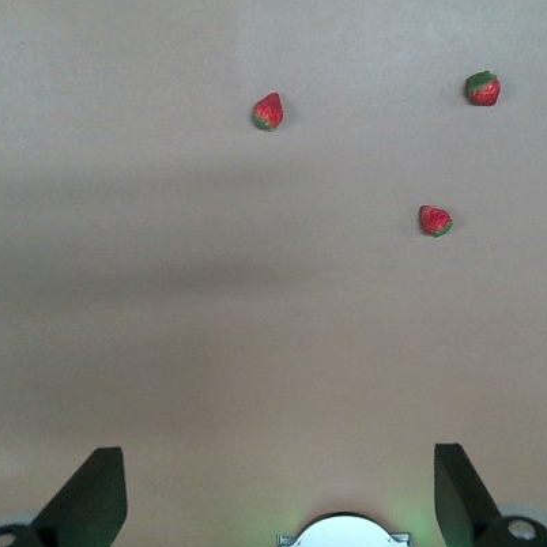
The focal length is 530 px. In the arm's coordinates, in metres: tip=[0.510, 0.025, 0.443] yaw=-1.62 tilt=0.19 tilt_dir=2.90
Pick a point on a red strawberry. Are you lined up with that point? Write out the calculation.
Red strawberry: at (267, 114)
Going straight down, the gripper lands at: (315, 195)
Error right in the image ≈ -0.048 m
Error up in the image ≈ 0.089 m
Image right, in the arm's axes = (cos(yaw), sin(yaw)) = (cos(-1.62), sin(-1.62)) = (-0.049, -0.999)
Image up, in the arm's axes = (-sin(yaw), cos(yaw)) = (0.999, -0.049)
Move = error right × image right + error up × image up = -0.048 × (-0.049, -0.999) + 0.089 × (0.999, -0.049) = (0.091, 0.044) m
Target = tip + move = (0.510, 0.025) + (0.091, 0.044) = (0.601, 0.069) m
Length of the move = √(0.091² + 0.044²) = 0.101 m
Lined up (within 0.02 m)? 0.101 ≥ 0.02, so no
